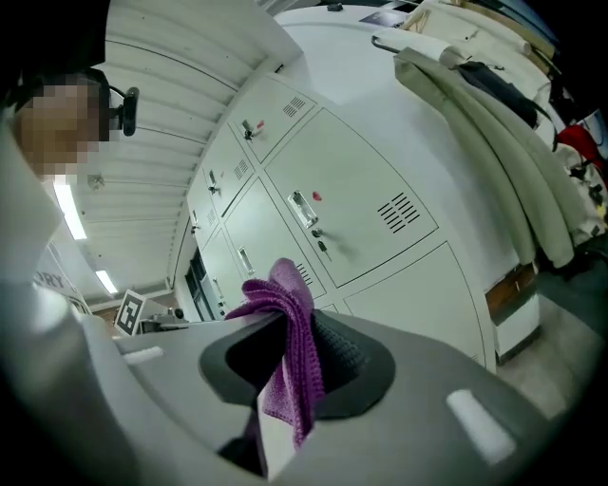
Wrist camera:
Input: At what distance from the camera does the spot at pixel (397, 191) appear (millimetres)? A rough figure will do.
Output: Around 260 millimeters.
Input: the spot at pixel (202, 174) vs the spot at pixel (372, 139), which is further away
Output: That's the spot at pixel (202, 174).
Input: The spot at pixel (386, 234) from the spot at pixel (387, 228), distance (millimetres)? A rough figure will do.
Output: That's roughly 14 millimeters.
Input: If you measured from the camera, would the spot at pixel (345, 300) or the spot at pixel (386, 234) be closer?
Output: That would be the spot at pixel (386, 234).
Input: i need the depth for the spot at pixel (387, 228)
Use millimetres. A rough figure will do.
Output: Looks like 277 millimeters.
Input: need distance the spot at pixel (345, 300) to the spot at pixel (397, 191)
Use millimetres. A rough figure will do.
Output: Just about 278 millimeters.
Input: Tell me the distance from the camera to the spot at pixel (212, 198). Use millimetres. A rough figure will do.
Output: Approximately 617 millimeters.
